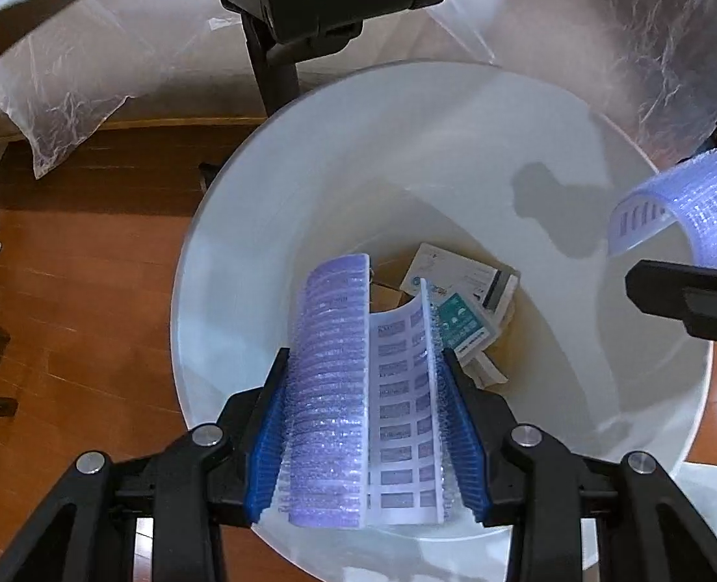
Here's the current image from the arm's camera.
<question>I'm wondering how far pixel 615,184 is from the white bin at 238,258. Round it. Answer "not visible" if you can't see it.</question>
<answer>Estimated: 22 cm.</answer>
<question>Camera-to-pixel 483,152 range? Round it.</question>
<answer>The camera is 22 cm from pixel 483,152.</answer>
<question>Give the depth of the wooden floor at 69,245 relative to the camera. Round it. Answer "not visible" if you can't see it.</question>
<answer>Around 87 cm.</answer>
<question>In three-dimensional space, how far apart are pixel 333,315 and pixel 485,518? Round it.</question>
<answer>approx 8 cm</answer>
